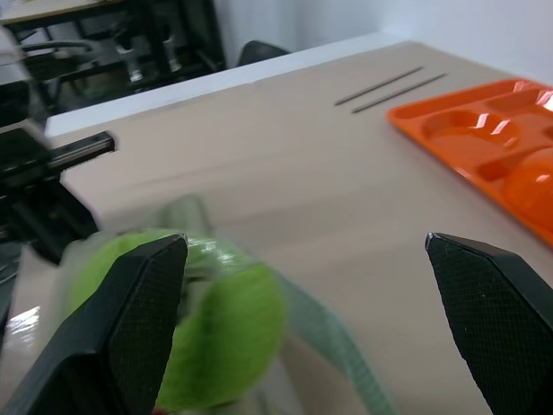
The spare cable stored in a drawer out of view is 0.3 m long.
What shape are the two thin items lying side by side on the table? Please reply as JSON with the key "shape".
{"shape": "long, thin and straight"}
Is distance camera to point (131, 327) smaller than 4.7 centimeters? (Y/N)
N.
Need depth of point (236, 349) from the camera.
Point (236, 349) sits about 9.7 centimeters away.
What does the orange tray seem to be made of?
Shiny plastic
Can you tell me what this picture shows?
A gripper's dark fingers are over a pale table holding a blurry bright green item with clear wrapping, an orange compartment tray and two thin sticks, with another dark mechanical device at the left.
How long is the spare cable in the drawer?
0.3 m
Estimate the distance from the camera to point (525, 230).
Its depth is about 31.2 centimeters.
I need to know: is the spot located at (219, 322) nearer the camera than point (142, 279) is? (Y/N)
N.
